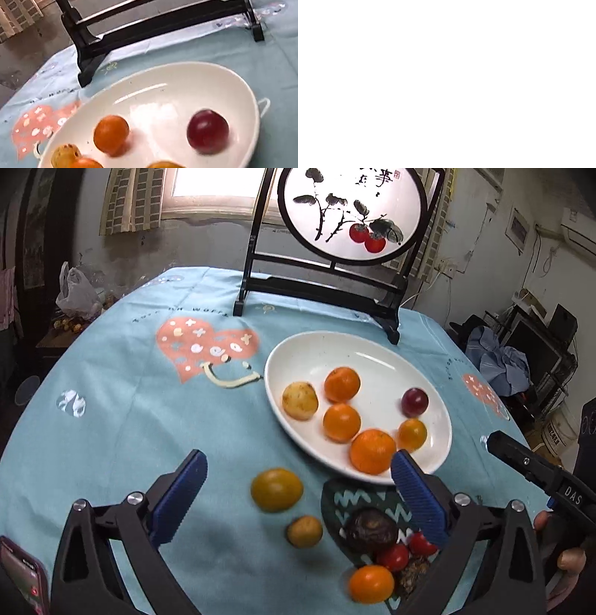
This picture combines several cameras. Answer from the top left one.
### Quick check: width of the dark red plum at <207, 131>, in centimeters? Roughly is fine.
4 centimeters

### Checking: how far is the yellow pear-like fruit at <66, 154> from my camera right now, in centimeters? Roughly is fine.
29 centimeters

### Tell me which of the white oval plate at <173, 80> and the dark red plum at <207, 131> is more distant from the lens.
the white oval plate

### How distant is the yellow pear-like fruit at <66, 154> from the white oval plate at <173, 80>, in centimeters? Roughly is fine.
17 centimeters

